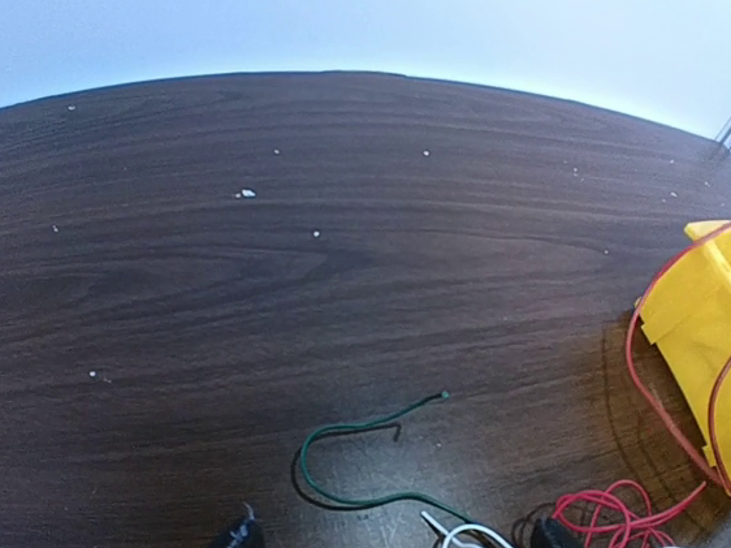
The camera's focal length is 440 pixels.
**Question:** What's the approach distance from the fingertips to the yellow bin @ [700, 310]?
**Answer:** ~13 centimeters.

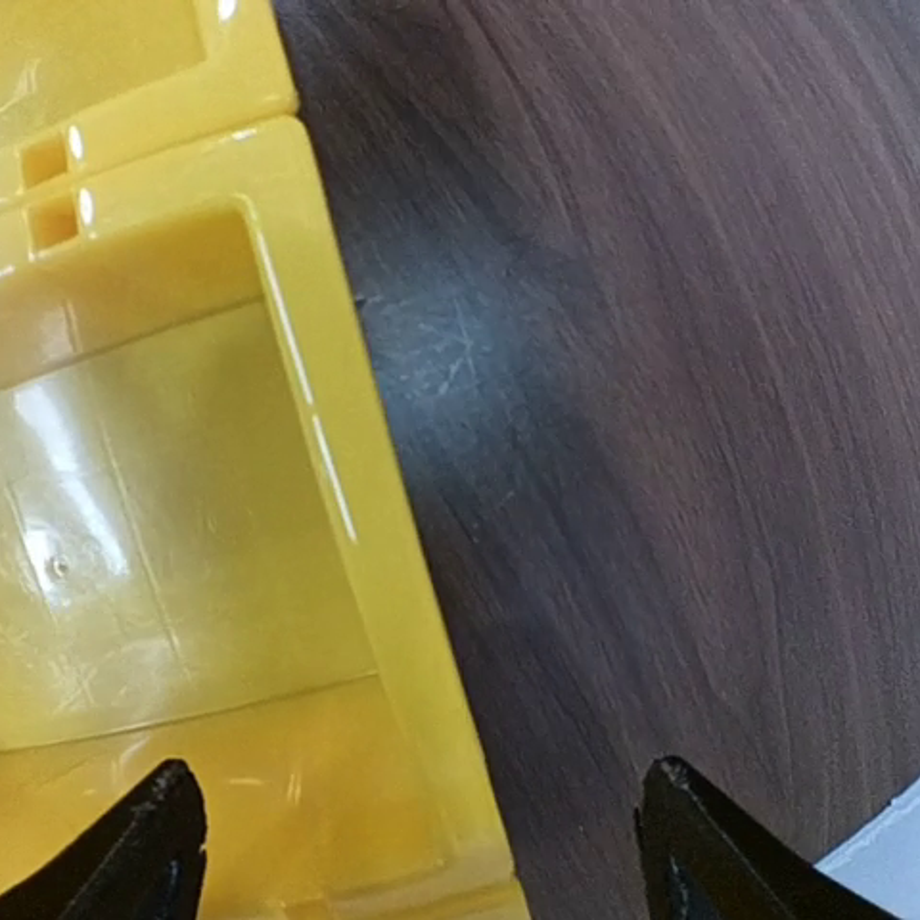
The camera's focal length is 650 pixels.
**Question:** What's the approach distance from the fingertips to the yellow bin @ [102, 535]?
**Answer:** ~7 centimeters.

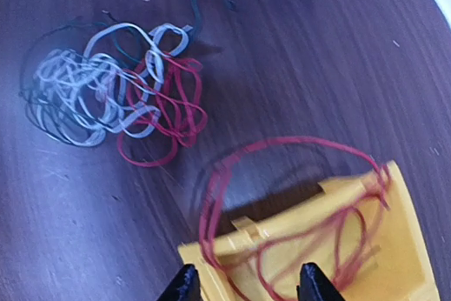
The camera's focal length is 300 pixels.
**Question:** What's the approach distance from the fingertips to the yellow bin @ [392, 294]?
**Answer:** ~5 centimeters.

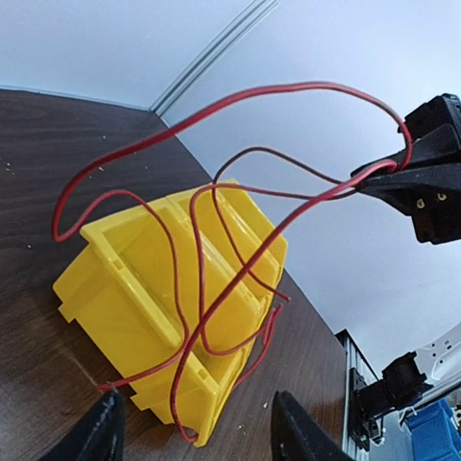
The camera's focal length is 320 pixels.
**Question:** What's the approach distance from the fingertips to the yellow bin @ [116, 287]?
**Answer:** ~11 centimeters.

